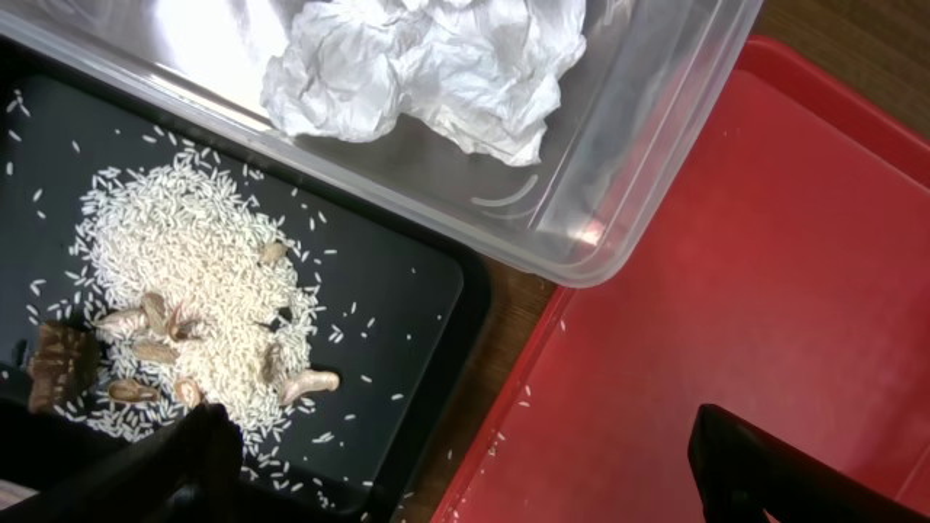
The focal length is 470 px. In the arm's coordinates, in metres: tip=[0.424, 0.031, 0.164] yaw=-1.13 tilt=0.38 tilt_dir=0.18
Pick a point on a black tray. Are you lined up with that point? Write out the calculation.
Black tray: at (393, 291)
Where the gripper would land: (433, 295)
Error right in the picture ≈ -0.022 m
Error up in the picture ≈ 0.003 m
Picture right, in the arm's axes = (cos(yaw), sin(yaw)) = (cos(-1.13), sin(-1.13)) = (0.427, -0.904)
Picture up, in the arm's axes = (-sin(yaw), cos(yaw)) = (0.904, 0.427)
Move = error right × picture right + error up × picture up = -0.022 × (0.427, -0.904) + 0.003 × (0.904, 0.427) = (-0.007, 0.021) m
Goal = tip + move = (0.424, 0.031) + (-0.007, 0.021) = (0.417, 0.052) m
Length of the move = √((-0.007)² + 0.021²) = 0.022 m
Lined up (within 0.02 m)? 0.022 ≥ 0.02, so no
